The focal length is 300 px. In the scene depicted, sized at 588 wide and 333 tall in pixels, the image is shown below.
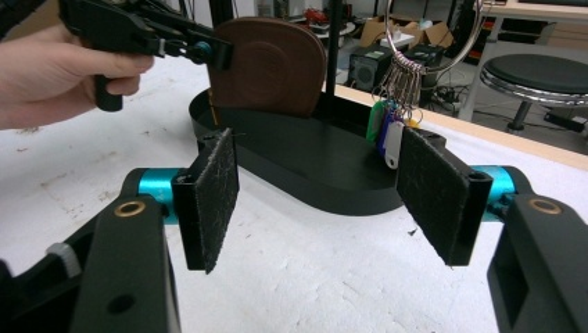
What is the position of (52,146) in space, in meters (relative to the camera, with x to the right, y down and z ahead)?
(-0.288, -0.023, 0.356)

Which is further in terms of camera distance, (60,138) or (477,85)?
(477,85)

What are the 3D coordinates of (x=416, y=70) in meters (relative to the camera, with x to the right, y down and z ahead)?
(0.106, -0.083, 0.260)

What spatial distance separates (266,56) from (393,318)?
0.225m

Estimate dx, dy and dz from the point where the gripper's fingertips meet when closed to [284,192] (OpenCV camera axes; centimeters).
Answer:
(-1.7, 1.8, 17.6)

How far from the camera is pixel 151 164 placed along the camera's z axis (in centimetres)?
32.6

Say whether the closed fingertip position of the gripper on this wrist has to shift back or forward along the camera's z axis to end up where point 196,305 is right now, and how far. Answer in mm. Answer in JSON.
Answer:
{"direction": "forward", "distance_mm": 87}

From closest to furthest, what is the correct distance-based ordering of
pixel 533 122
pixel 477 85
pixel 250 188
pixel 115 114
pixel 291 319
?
pixel 291 319, pixel 250 188, pixel 115 114, pixel 477 85, pixel 533 122

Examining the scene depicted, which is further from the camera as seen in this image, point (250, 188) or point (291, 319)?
point (250, 188)

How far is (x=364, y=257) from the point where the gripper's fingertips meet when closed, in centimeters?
14.0

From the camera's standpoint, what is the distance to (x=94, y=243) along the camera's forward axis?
6.0cm

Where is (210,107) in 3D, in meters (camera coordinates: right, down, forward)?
(-0.118, -0.083, 0.426)

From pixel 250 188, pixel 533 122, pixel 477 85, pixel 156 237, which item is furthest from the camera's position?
pixel 533 122

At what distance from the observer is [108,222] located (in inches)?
2.57

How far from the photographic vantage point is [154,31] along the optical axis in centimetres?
23.5

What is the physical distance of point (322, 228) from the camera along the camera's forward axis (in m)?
0.253

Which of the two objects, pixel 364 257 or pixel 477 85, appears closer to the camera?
pixel 364 257

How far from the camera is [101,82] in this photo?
28.0 centimetres

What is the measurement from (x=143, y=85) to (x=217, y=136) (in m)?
0.477

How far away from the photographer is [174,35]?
0.251 m

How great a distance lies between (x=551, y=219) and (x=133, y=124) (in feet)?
1.415

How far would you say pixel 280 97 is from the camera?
0.934ft

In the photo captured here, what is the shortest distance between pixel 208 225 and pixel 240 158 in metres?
0.233

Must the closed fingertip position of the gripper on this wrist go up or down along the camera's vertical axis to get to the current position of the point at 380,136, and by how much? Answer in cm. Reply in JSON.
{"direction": "up", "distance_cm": 3.7}

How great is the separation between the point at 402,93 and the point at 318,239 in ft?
0.499

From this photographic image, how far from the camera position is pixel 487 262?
8.80 inches

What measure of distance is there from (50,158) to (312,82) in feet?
0.997
